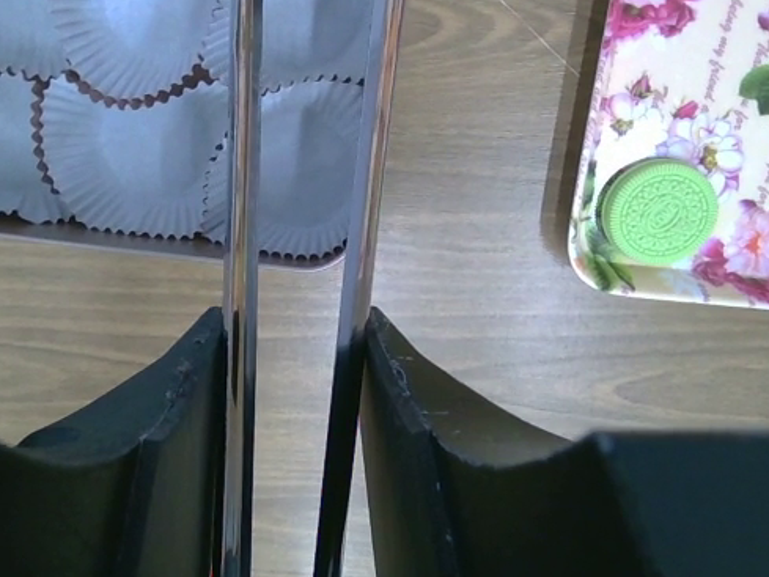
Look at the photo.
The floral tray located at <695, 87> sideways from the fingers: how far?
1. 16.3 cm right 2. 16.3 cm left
1
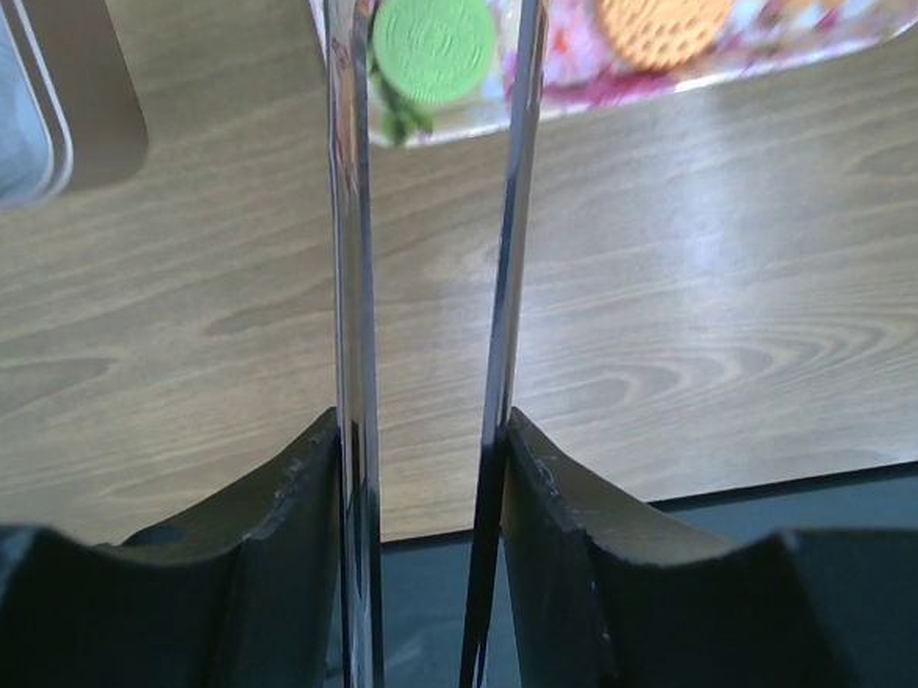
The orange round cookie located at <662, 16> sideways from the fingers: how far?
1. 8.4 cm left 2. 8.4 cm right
2
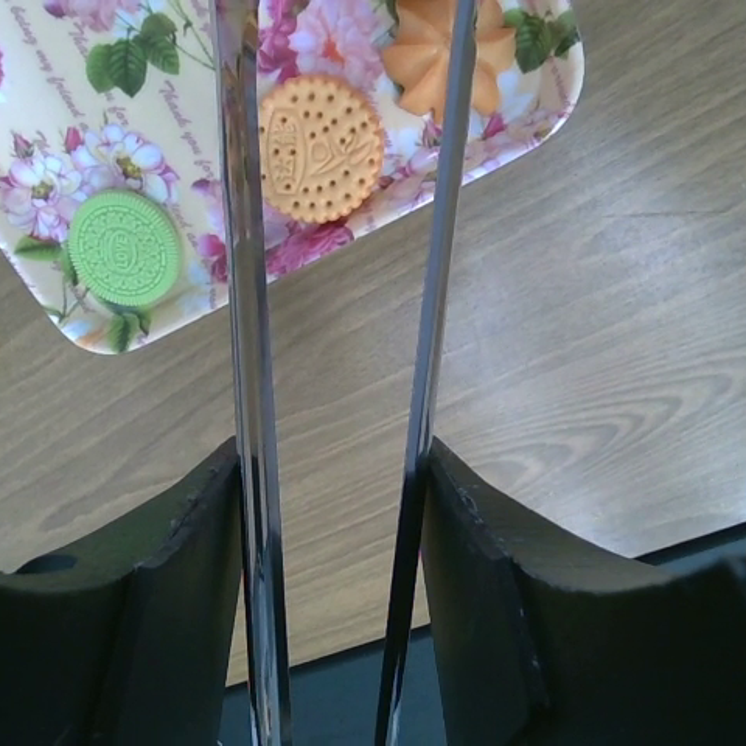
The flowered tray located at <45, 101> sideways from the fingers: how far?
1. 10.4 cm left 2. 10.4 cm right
1
